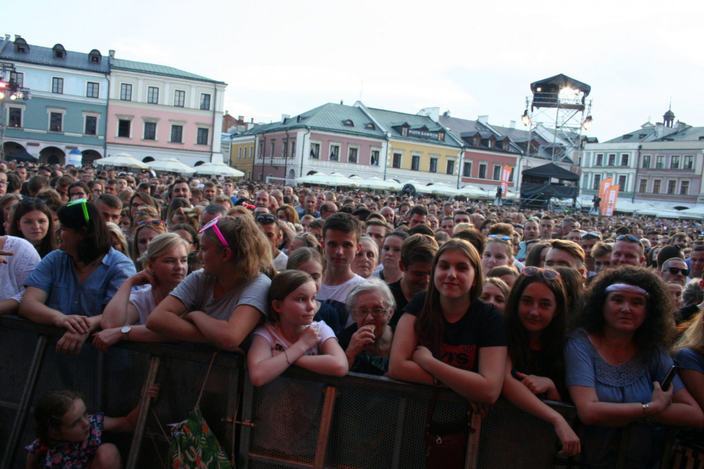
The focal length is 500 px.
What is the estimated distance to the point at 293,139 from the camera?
48188 mm

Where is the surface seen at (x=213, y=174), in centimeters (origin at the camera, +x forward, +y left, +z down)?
(3981, 1109, -482)

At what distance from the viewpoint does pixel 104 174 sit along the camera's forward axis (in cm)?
1419

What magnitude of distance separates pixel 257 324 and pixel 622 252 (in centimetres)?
427

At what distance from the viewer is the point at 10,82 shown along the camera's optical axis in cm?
2277

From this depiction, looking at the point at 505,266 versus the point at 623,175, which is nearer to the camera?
the point at 505,266

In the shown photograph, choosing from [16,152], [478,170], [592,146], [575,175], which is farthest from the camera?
[592,146]

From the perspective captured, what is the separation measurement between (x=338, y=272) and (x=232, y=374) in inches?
61.0

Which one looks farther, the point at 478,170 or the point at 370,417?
the point at 478,170

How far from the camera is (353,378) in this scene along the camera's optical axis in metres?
2.73

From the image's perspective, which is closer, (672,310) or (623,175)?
(672,310)

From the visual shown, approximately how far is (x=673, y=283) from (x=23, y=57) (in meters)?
53.6

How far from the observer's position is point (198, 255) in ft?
13.4

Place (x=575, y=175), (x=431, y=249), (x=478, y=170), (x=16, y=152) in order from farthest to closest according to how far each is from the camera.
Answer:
(x=478, y=170), (x=16, y=152), (x=575, y=175), (x=431, y=249)

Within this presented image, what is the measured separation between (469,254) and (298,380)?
121 cm

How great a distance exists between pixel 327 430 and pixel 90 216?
2.15 m

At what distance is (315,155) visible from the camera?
48.1 m

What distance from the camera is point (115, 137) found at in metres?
45.9

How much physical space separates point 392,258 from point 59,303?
2759 millimetres

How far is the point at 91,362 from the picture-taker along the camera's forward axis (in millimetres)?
3082

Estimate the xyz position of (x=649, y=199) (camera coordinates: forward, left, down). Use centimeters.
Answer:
(6012, -3596, -420)

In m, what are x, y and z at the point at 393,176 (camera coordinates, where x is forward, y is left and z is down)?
(51.09, -4.27, -5.97)

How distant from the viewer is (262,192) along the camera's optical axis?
9.48 m
